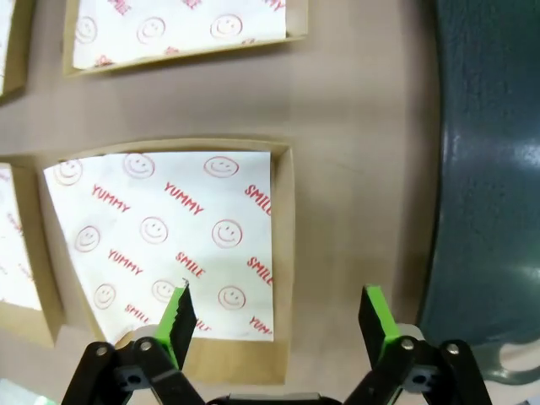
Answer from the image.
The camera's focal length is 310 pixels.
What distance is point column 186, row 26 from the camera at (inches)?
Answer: Maybe 5.8 in.
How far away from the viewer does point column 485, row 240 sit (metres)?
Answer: Point column 485, row 240 sits about 0.166 m away.
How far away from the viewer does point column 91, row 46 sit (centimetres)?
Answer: Depth: 14.4 cm.
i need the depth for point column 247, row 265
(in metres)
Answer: The depth is 0.185 m.
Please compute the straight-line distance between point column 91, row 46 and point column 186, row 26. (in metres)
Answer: About 0.061 m, straight-line.
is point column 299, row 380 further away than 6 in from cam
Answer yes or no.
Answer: yes
